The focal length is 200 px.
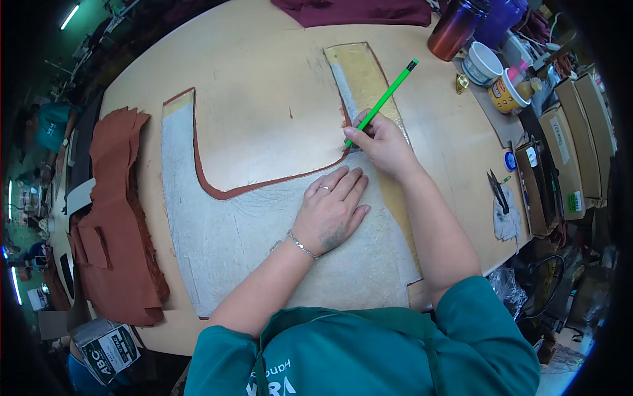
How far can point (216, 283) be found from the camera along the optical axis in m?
0.315

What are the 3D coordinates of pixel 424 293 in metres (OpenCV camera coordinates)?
(0.197, 0.163, 0.297)

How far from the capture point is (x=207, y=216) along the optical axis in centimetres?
31.8

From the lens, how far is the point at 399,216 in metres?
0.303

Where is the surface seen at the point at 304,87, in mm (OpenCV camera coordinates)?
(-17, -203, 319)

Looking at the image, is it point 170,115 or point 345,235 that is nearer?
point 345,235

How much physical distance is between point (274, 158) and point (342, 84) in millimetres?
178

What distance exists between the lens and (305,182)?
312 mm

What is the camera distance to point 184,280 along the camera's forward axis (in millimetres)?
315

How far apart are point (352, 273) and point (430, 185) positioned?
176 mm

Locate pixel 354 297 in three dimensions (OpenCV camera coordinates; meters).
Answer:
(0.065, 0.155, 0.303)

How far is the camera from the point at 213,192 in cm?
31.9

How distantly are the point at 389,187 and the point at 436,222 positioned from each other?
10.1 centimetres

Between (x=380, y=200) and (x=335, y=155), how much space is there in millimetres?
100

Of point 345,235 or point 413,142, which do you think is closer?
point 345,235

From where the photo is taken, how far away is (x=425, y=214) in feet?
0.769

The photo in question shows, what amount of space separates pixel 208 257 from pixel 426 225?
35.2cm

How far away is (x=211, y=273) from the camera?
31.5 cm

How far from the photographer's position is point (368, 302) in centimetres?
30.1

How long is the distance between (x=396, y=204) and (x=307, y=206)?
0.464 ft
